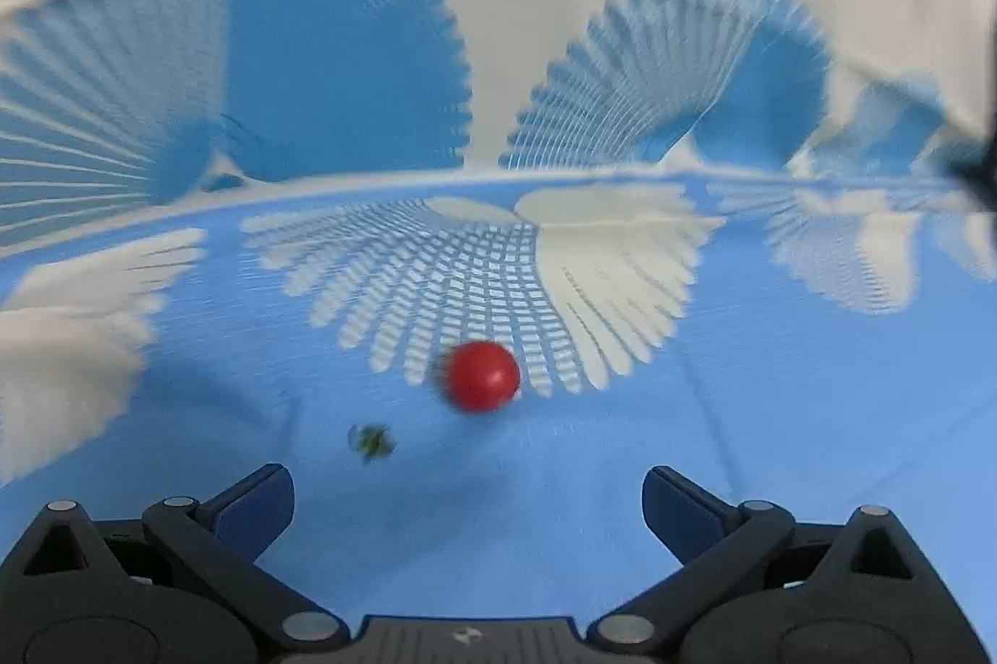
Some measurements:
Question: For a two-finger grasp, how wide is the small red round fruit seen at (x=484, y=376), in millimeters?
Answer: approximately 32 mm

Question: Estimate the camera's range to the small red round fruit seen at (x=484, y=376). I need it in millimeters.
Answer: approximately 231 mm

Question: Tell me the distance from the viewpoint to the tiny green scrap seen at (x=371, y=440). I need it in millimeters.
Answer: approximately 226 mm

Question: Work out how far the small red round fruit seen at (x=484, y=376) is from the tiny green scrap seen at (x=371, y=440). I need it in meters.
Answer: approximately 0.056 m

